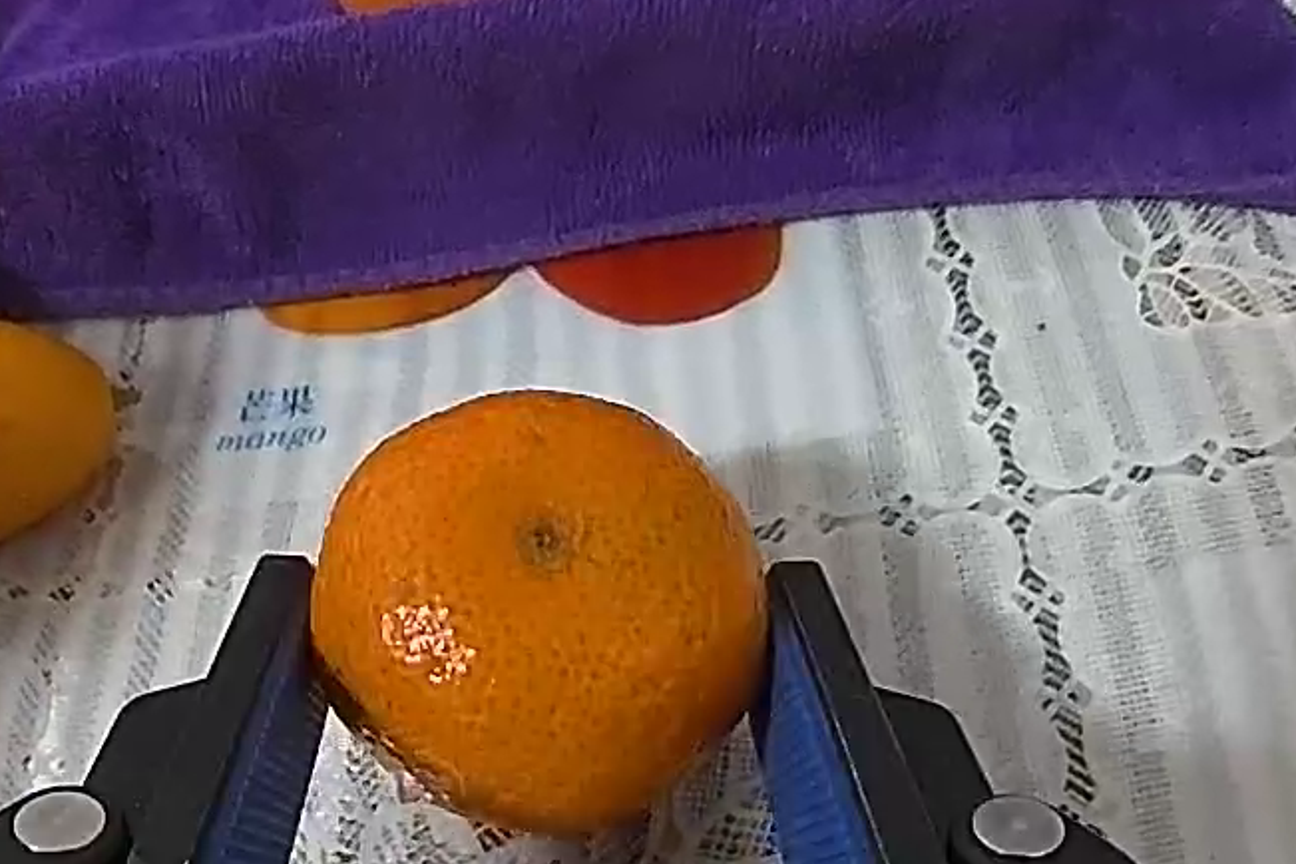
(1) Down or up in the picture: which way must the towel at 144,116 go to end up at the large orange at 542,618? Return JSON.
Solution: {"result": "down"}
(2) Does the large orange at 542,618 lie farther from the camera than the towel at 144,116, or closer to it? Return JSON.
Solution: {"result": "closer"}
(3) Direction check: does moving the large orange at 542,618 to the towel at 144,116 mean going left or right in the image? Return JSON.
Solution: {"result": "left"}
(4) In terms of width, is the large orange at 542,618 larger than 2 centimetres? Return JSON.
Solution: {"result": true}
